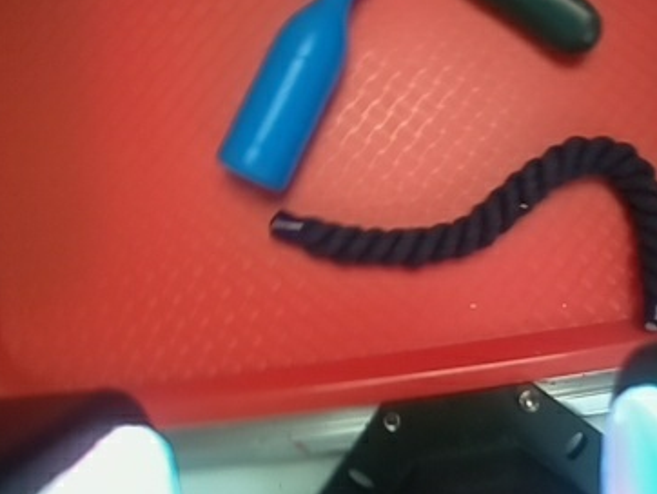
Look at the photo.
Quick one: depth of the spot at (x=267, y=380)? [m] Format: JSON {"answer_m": 0.273}
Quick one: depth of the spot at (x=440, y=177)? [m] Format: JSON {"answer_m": 0.273}
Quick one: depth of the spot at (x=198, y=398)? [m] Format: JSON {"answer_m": 0.275}
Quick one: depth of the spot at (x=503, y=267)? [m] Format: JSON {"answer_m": 0.268}
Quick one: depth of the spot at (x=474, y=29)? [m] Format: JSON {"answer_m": 0.274}
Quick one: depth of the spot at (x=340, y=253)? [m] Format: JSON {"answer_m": 0.269}
